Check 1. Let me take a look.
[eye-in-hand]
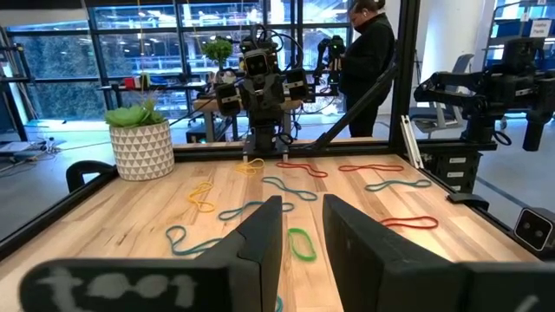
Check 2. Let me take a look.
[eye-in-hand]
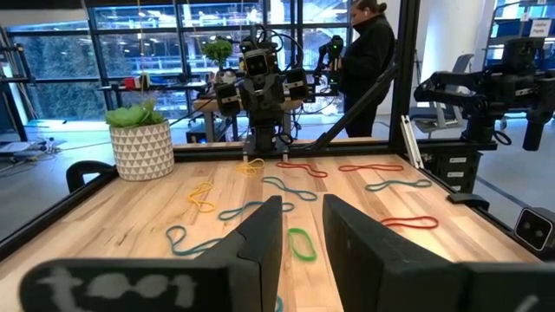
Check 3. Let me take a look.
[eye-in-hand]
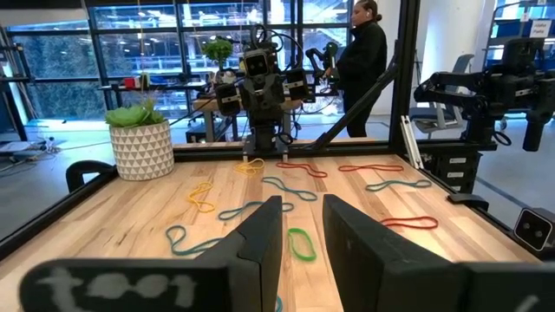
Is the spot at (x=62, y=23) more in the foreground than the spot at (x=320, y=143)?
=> no
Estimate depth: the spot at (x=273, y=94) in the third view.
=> About 55.7 cm from the camera.
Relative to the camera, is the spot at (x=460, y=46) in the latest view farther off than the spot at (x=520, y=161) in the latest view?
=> yes
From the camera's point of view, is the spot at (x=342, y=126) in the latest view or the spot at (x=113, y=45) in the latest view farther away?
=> The spot at (x=113, y=45) in the latest view sits farther back.
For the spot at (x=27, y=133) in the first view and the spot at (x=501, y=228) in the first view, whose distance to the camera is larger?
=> That would be the spot at (x=27, y=133) in the first view.
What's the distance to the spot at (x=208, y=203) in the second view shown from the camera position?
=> I'd estimate 53.9 cm.
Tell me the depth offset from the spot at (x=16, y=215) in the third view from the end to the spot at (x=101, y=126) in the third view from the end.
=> The spot at (x=101, y=126) in the third view from the end sits 190.0 cm further back.
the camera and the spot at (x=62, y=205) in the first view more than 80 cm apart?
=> no
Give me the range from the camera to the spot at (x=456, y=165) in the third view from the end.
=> The camera is 80.4 cm from the spot at (x=456, y=165) in the third view from the end.
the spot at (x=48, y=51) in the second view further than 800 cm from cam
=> no
